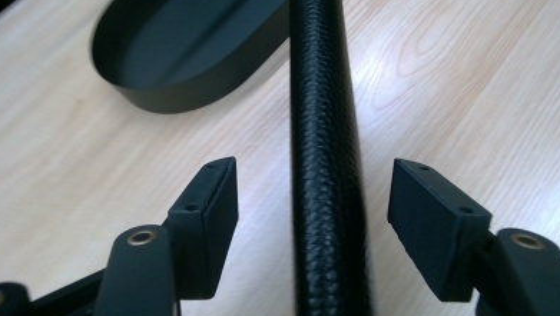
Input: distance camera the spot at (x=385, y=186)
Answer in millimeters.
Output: about 175 millimeters
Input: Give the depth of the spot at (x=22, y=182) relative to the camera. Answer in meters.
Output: about 0.251 meters
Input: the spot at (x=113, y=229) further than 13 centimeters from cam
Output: yes
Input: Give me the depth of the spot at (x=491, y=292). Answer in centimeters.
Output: about 6.3 centimeters
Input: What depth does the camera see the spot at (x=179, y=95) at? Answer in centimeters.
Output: about 22.1 centimeters
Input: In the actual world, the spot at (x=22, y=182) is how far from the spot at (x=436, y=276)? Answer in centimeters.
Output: about 30.2 centimeters
